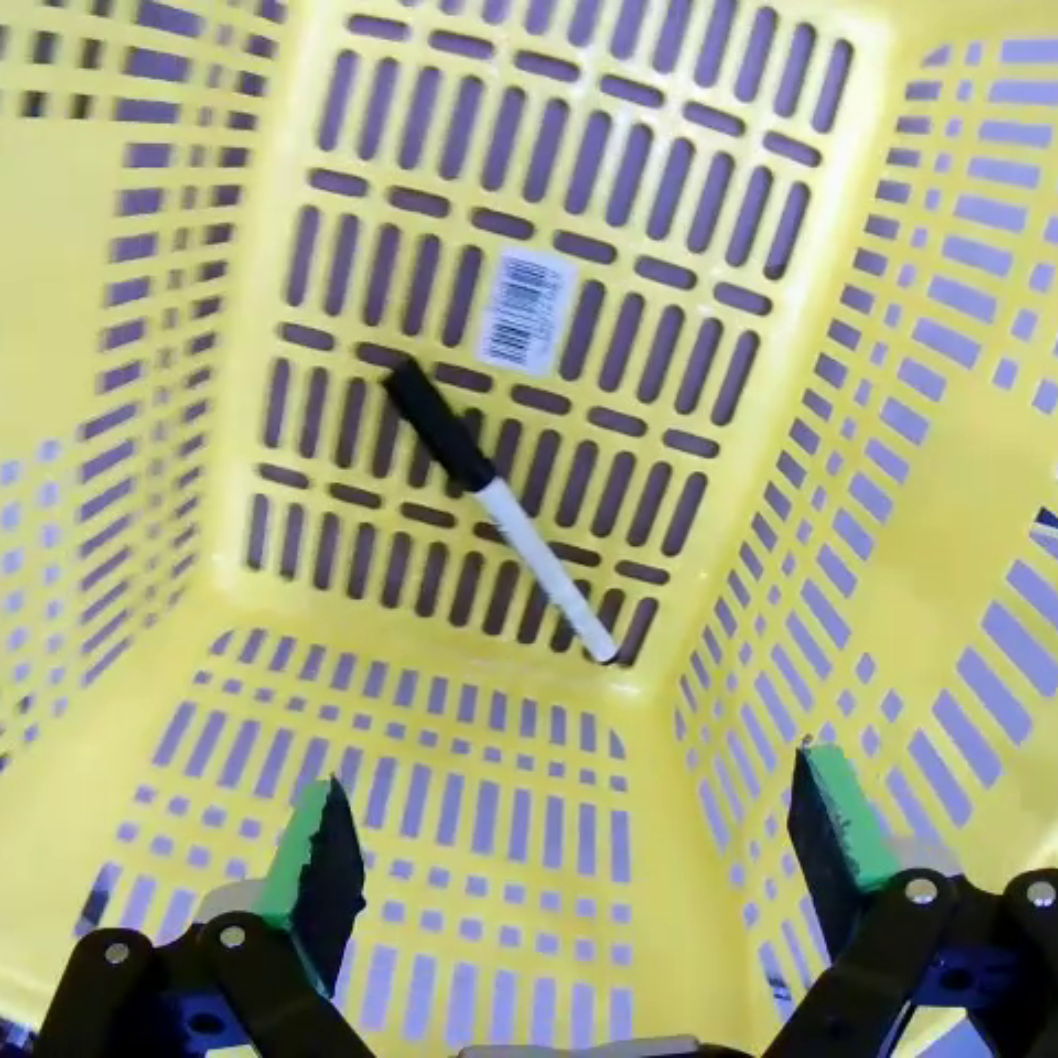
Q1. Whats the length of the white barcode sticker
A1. 0.040 m.

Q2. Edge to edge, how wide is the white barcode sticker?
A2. 0.025 m.

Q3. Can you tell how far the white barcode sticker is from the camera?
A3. 0.254 m.

